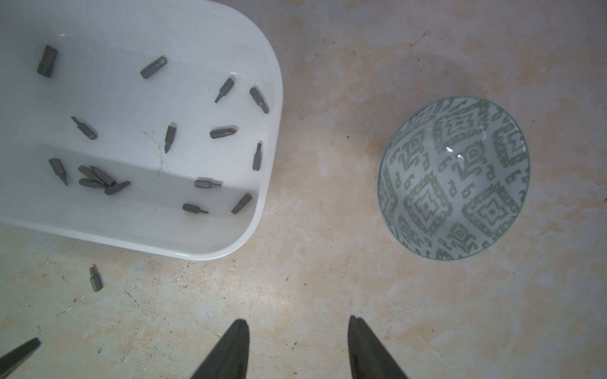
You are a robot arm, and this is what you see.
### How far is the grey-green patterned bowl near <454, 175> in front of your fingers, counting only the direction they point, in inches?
5.2

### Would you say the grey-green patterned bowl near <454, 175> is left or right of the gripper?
right

